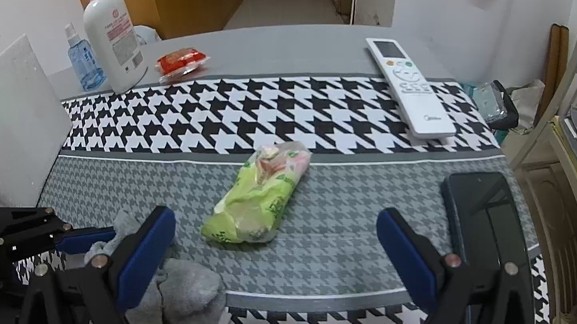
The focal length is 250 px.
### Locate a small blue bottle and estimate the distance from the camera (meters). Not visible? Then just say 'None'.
(x=83, y=62), 0.302 metres

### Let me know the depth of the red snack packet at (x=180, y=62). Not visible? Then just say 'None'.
about 0.291 metres

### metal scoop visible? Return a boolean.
false

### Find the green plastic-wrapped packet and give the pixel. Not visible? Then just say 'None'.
(x=258, y=202)

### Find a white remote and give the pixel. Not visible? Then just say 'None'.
(x=408, y=86)

